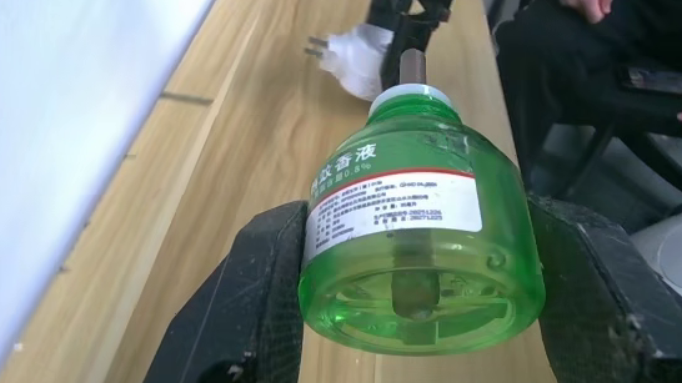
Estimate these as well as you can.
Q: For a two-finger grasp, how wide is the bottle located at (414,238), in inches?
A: 1.5 inches
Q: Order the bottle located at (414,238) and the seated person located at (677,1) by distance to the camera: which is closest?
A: the bottle
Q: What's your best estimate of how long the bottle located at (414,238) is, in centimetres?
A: 5.8 centimetres
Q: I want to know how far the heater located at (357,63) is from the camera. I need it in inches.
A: 14.4 inches
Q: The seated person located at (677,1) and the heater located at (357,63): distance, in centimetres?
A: 77.7 centimetres
